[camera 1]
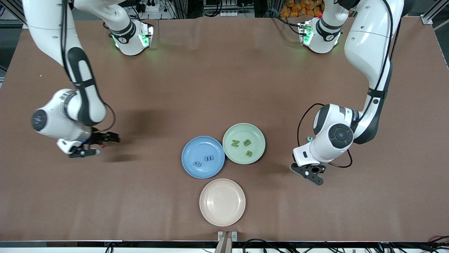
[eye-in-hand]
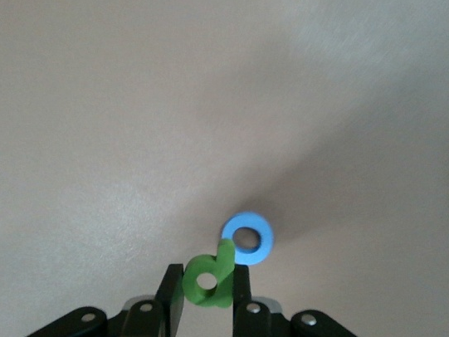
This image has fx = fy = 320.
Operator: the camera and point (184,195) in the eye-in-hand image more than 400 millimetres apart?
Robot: Nope
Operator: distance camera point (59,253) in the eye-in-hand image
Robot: 201 millimetres
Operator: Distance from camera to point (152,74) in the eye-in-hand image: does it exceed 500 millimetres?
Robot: Nope
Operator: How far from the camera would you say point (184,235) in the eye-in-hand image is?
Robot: 197 millimetres
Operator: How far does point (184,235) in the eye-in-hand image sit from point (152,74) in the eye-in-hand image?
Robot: 98 millimetres
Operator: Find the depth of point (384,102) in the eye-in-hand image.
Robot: 186 millimetres
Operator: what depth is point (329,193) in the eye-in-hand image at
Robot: 191 millimetres
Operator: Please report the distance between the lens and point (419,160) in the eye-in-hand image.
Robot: 187 millimetres
